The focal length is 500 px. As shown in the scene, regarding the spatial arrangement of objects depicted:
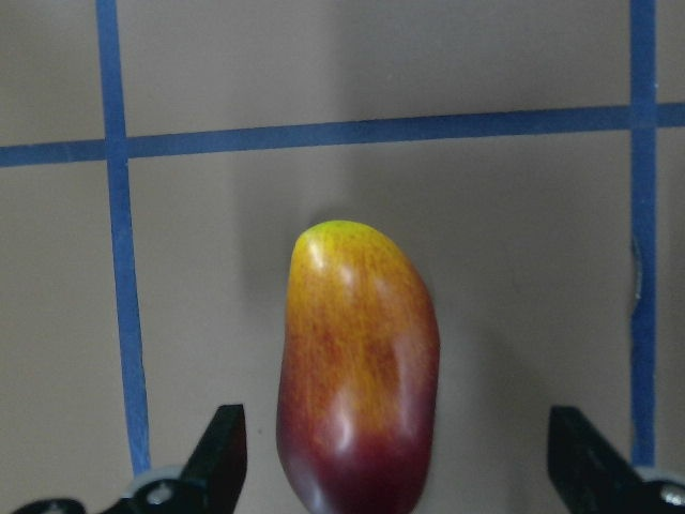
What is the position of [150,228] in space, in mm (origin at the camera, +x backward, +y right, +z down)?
(-237, -95, -13)

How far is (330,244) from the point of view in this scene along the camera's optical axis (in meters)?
0.197

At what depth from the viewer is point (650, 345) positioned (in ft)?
0.721

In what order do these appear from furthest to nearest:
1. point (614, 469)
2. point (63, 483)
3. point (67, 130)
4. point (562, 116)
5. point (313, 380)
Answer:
point (63, 483), point (67, 130), point (562, 116), point (313, 380), point (614, 469)

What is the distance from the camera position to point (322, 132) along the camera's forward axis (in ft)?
0.734

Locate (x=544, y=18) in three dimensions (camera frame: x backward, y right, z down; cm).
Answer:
(-20.8, 8.0, -9.9)

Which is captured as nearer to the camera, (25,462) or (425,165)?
(425,165)

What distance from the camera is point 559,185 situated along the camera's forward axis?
0.710 ft

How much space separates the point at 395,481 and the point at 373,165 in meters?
0.130

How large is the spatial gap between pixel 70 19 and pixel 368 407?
217mm

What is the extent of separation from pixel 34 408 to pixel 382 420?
18.7cm

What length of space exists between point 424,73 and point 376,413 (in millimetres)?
143

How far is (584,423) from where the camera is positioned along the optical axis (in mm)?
127

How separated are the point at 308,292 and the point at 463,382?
0.091m

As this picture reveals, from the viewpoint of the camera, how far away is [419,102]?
0.218 metres

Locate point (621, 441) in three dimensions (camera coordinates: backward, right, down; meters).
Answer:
(-0.227, 0.123, 0.085)

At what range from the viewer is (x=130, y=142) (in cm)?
23.3

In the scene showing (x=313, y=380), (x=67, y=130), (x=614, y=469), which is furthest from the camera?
(x=67, y=130)

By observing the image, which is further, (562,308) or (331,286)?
(562,308)

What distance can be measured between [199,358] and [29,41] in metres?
0.168

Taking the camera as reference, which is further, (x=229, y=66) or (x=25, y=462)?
(x=25, y=462)

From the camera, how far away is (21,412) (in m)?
0.256

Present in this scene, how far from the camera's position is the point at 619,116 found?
21.0cm
